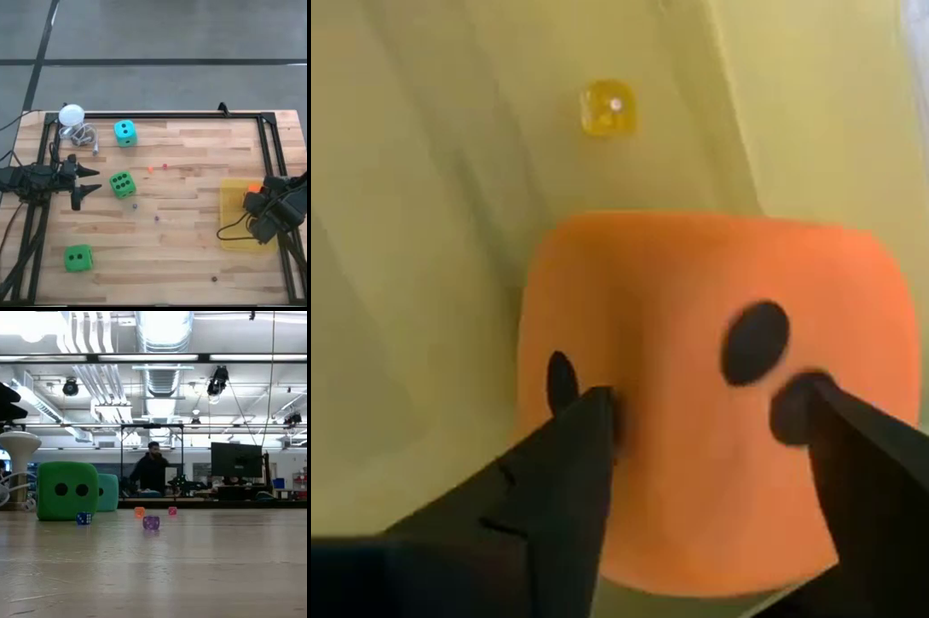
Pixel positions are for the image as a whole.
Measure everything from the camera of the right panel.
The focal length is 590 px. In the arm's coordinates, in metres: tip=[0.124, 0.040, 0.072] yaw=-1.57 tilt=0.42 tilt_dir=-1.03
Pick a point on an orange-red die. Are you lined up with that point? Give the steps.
Orange-red die: at (714, 387)
Going straight down, the gripper lands at: (725, 417)
Offset right in the picture ≈ -0.003 m
Offset up in the picture ≈ 0.007 m
Picture right, in the arm's axes = (cos(yaw), sin(yaw)) = (cos(-1.57), sin(-1.57)) = (0.001, -1.000)
Picture up, in the arm's axes = (-sin(yaw), cos(yaw)) = (1.000, 0.001)
Move = offset right * picture right + offset up * picture up = -0.003 * (0.001, -1.000) + 0.007 * (1.000, 0.001) = (0.007, 0.003) m
New position = tip + move = (0.124, 0.040) + (0.007, 0.003) = (0.131, 0.043) m
Length of the move = sqrt(0.007^2 + 0.003^2) = 0.008 m
Lined up (within 0.02 m)? 0.008 < 0.02, so yes
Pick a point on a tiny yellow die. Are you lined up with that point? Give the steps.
Tiny yellow die: at (609, 108)
Going straight down, the gripper lands at: (725, 417)
Offset right in the picture ≈ 0.001 m
Offset up in the picture ≈ 0.071 m
Picture right, in the arm's axes = (cos(yaw), sin(yaw)) = (cos(-1.57), sin(-1.57)) = (0.001, -1.000)
Picture up, in the arm's axes = (-sin(yaw), cos(yaw)) = (1.000, 0.001)
Move = offset right * picture right + offset up * picture up = 0.001 * (0.001, -1.000) + 0.071 * (1.000, 0.001) = (0.071, -0.001) m
New position = tip + move = (0.124, 0.040) + (0.071, -0.001) = (0.195, 0.039) m
Length of the move = sqrt(0.071^2 + (-0.001)^2) = 0.071 m
Lined up (within 0.02 m)? 0.071 >= 0.02, so no
